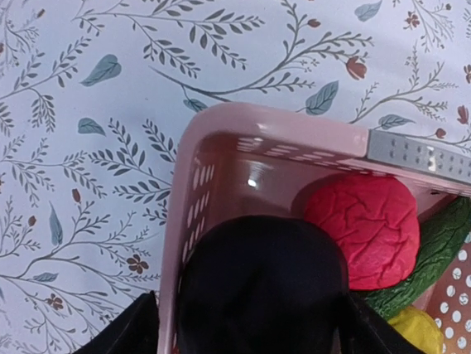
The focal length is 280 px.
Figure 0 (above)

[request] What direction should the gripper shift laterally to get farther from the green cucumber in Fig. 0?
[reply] left
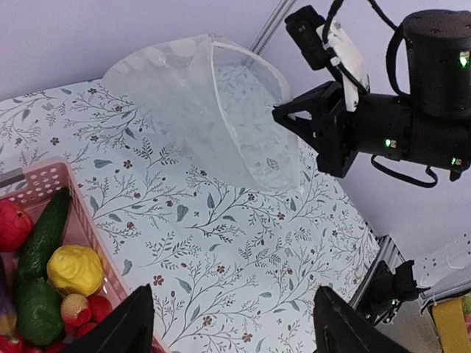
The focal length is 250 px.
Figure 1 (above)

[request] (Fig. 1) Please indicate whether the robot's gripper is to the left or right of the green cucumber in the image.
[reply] right
